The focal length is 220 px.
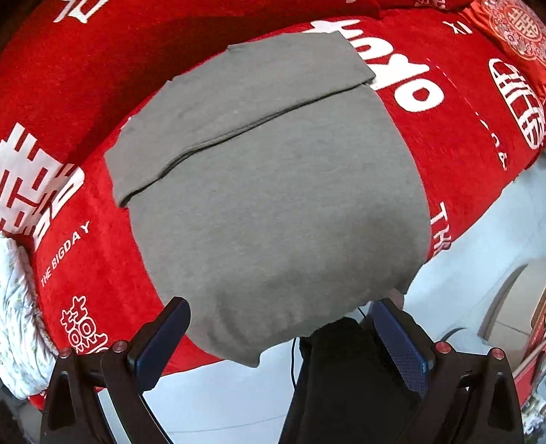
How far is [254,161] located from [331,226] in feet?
0.413

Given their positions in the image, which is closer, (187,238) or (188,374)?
(187,238)

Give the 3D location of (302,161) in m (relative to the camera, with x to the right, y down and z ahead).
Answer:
(0.036, -0.075, 0.267)

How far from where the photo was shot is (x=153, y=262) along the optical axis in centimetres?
29.4

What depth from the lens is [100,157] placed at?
1.231 ft

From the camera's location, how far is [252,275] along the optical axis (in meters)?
0.273

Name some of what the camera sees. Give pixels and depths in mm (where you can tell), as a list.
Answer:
- red blanket (460, 140)
- grey garment (272, 190): 270 mm

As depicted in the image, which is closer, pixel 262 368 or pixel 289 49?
pixel 289 49

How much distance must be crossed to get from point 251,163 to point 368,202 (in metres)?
0.154

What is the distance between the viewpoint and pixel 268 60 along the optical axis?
296mm

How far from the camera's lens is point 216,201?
0.939 ft

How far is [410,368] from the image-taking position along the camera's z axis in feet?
0.198

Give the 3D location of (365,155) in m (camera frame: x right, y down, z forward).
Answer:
(0.116, -0.085, 0.257)

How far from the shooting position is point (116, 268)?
31.9 centimetres

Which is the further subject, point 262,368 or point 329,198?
point 262,368

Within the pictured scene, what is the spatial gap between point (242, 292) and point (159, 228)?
155 mm

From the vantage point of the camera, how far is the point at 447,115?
243mm

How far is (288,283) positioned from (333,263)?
0.199ft
